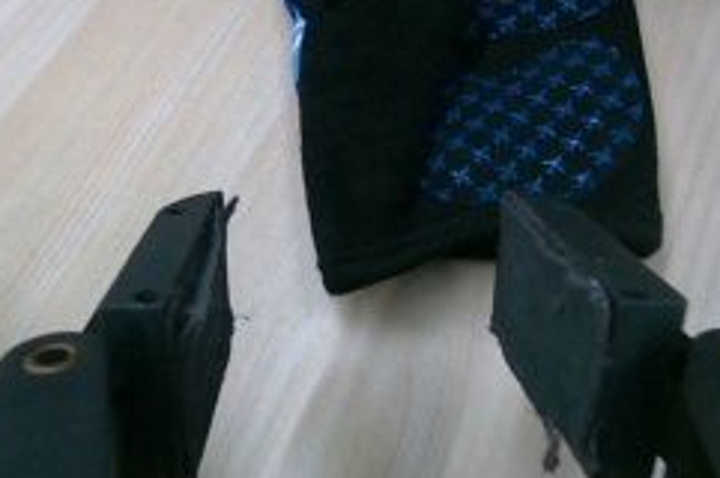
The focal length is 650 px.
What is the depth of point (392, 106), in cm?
15.2
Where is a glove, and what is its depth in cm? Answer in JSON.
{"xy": [473, 82], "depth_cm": 15.8}
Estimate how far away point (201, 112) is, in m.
0.179
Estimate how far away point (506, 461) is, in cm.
12.1
